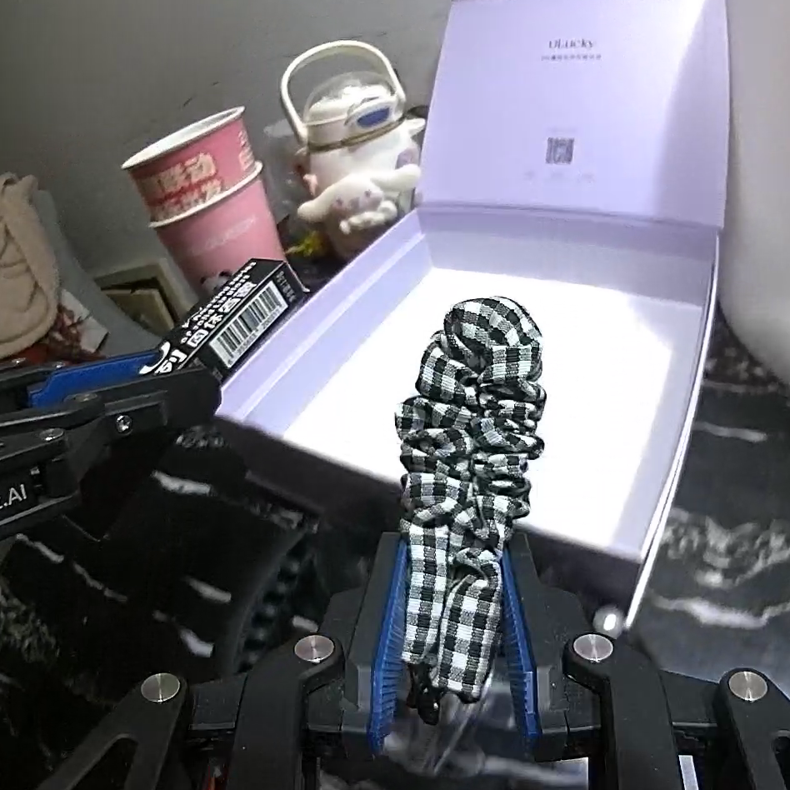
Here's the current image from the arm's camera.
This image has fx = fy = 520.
The checked scrunchie at 475,428 width? Round it. Tell me briefly.
Around 3 cm, I'd say.
How far into the scene is the checked scrunchie at 475,428, counting from the camera? Round it. Answer in a sentence.
It's 12 cm away.
